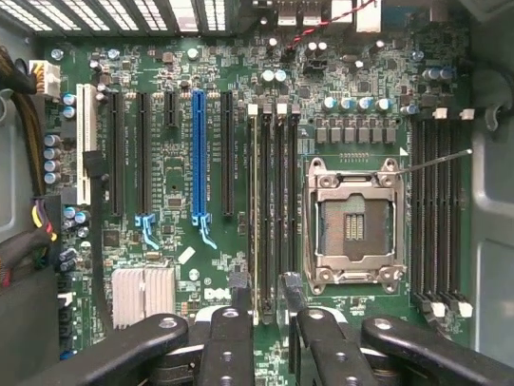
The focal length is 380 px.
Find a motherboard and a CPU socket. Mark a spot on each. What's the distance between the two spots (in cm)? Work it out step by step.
Motherboard: at (257, 153), depth ≈ 28.0 cm
CPU socket: at (352, 229), depth ≈ 28.3 cm
Offset across the image ≈ 9.2 cm
Depth offset = 28.3 - 28.0 = 0.3 cm
Distance = sqrt(offset across the image^2 + depth offset^2) = sqrt(9.2^2 + 0.3^2) = 9.2 cm
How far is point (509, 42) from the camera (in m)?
0.248
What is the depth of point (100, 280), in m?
0.276
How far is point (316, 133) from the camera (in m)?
0.279
